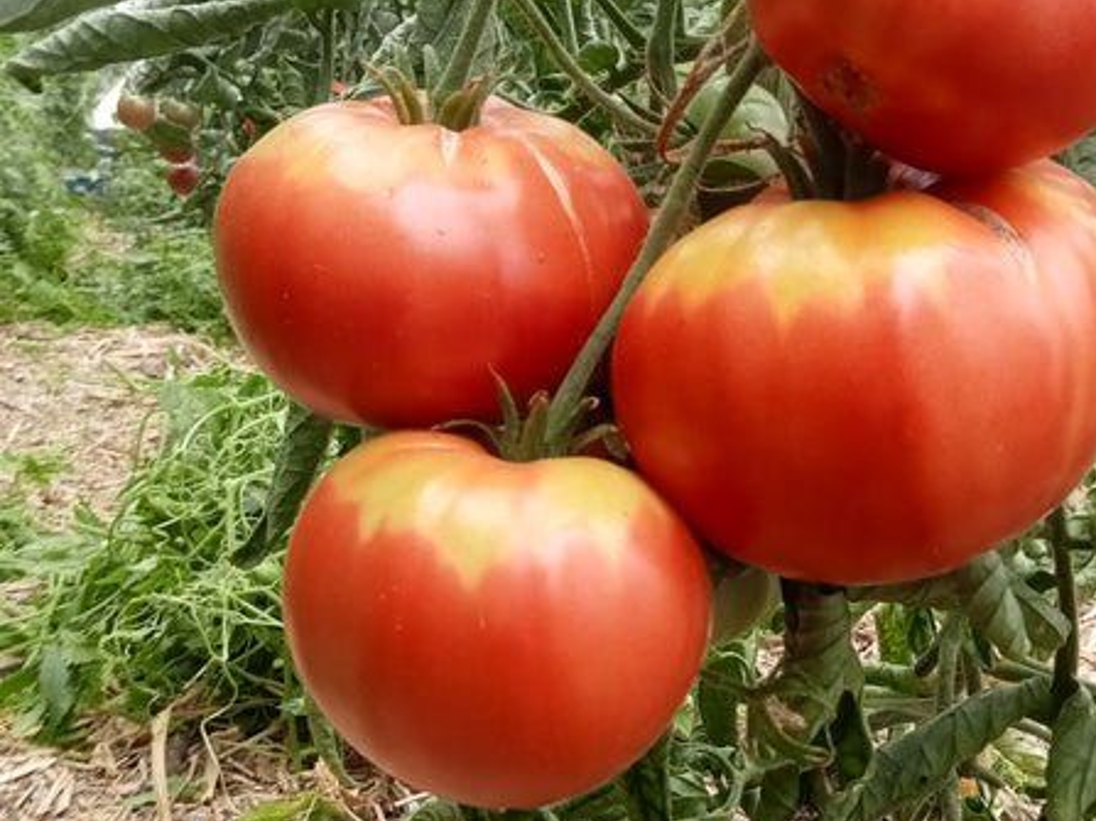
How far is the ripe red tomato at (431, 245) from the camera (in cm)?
46.0
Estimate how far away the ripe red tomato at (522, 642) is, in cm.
41.6
